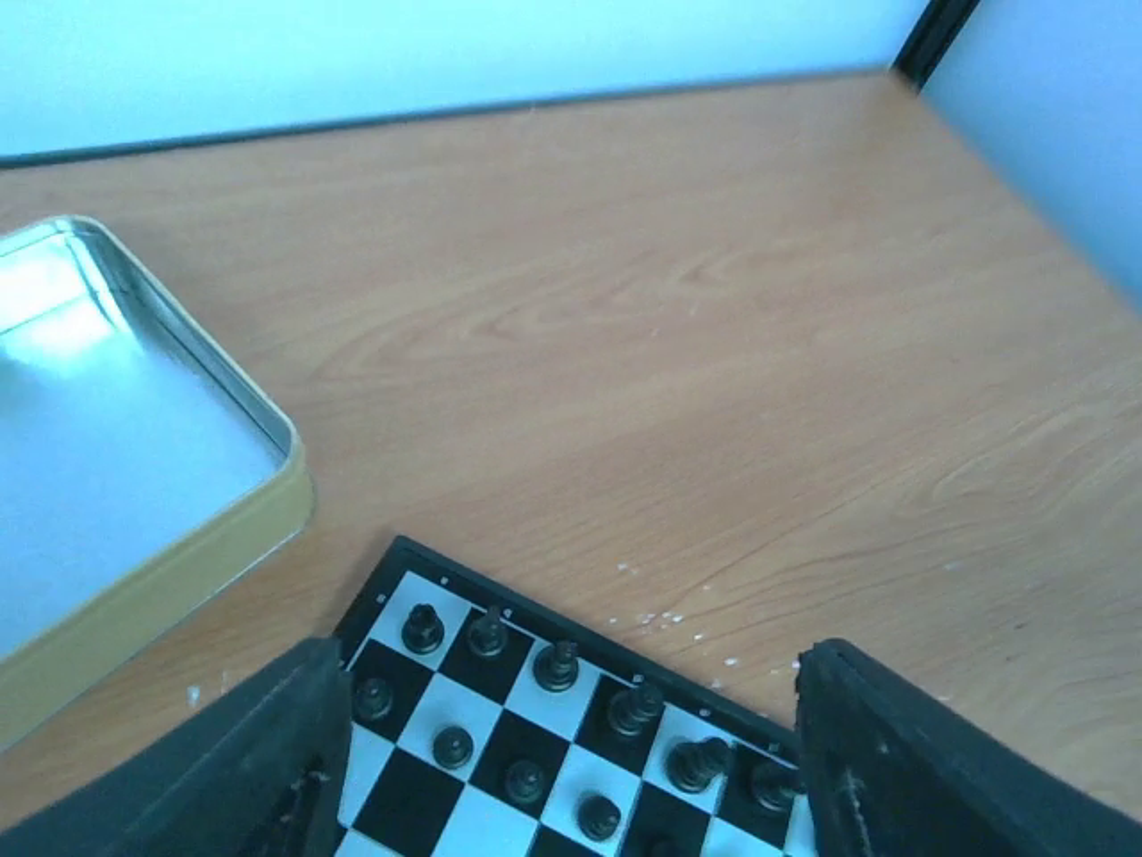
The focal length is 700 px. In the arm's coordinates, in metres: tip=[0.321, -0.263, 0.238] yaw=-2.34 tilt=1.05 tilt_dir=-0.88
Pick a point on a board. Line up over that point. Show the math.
Board: at (411, 804)
Where the gripper would land: (469, 829)
Gap right in the picture ~ -0.022 m
Gap up in the picture ~ 0.009 m
Picture right, in the arm's axes = (cos(yaw), sin(yaw)) = (cos(-2.34), sin(-2.34)) = (-0.696, -0.718)
Picture up, in the arm's axes = (-sin(yaw), cos(yaw)) = (0.718, -0.696)
Move = gap right * picture right + gap up * picture up = -0.022 * (-0.696, -0.718) + 0.009 * (0.718, -0.696) = (0.022, 0.010) m
Goal = tip + move = (0.321, -0.263) + (0.022, 0.010) = (0.343, -0.253) m
Distance to move = sqrt(0.022**2 + 0.010**2) = 0.024 m
Lined up to begin with (within 0.02 m)? 0.024 >= 0.02, so no
